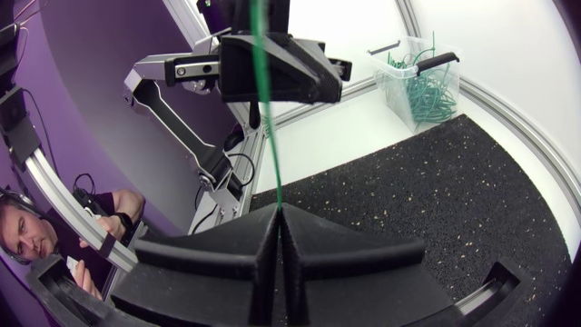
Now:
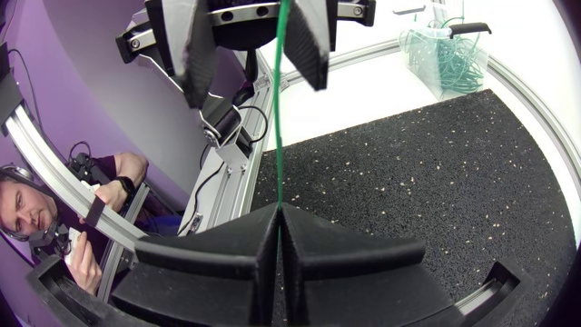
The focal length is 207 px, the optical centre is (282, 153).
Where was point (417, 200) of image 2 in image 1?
[389, 230]
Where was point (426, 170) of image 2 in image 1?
[398, 202]
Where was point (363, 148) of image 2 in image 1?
[341, 187]
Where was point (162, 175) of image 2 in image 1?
[159, 215]
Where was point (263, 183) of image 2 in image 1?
hidden
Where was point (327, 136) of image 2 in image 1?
[309, 178]
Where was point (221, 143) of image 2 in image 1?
[215, 187]
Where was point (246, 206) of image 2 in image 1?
hidden
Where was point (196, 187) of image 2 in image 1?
[193, 226]
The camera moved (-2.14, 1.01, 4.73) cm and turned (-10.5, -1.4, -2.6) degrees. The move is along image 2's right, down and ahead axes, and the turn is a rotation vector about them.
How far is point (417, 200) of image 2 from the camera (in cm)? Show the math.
In image 1: (389, 230)
Lens distortion: too large to triangulate
Depth by eye ≈ 24.4 cm
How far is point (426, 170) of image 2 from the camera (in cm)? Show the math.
In image 1: (398, 202)
Lens distortion: too large to triangulate
Depth by eye ≈ 26.5 cm
